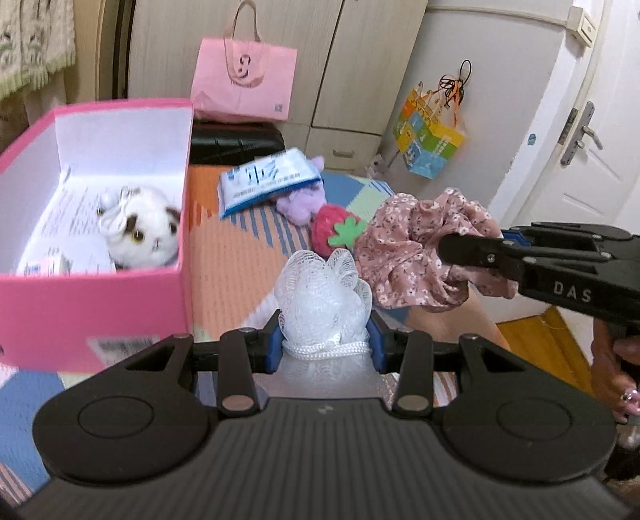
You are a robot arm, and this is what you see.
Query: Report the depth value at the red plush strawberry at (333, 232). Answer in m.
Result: roughly 0.309 m
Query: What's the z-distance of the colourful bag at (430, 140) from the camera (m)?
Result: roughly 0.818 m
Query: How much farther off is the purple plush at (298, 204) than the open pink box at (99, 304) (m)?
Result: roughly 0.232 m
